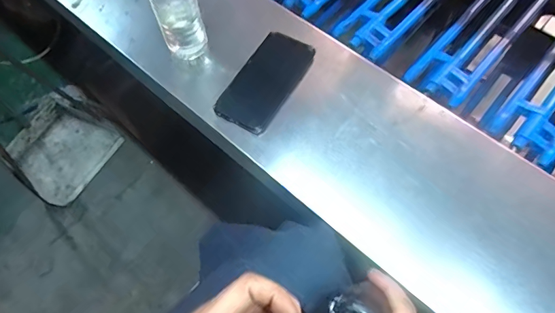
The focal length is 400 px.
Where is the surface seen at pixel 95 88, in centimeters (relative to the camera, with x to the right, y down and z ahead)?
(-64.1, -23.8, 142.5)

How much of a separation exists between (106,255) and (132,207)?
172 millimetres

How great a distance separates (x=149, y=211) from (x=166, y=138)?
266 mm

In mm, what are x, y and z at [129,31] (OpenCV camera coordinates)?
(-248, -209, 678)

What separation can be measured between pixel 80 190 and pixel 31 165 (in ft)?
0.727

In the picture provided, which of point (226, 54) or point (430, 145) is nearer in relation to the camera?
point (430, 145)

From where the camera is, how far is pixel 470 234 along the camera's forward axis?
1.569 feet

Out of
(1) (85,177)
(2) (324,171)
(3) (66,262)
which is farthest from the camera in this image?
(1) (85,177)

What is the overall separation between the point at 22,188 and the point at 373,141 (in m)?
1.362

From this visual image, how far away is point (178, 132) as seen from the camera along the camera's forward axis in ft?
4.781

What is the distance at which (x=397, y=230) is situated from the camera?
473 millimetres

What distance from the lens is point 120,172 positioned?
4.776 ft

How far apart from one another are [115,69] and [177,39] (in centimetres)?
90.8

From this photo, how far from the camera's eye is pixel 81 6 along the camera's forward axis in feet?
2.317

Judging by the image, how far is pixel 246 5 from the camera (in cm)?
60.1

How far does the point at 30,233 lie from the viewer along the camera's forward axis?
1.408 m

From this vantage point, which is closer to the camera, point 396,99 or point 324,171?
point 324,171

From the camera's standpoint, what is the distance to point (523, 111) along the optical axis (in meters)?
0.612

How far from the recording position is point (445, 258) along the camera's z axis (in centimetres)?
45.8

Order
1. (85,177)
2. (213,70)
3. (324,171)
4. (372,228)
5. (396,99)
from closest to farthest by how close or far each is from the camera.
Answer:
1. (372,228)
2. (324,171)
3. (396,99)
4. (213,70)
5. (85,177)

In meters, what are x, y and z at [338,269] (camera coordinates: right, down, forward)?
(0.066, 0.123, 0.441)

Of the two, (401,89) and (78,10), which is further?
(78,10)

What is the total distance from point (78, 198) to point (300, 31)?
1146mm
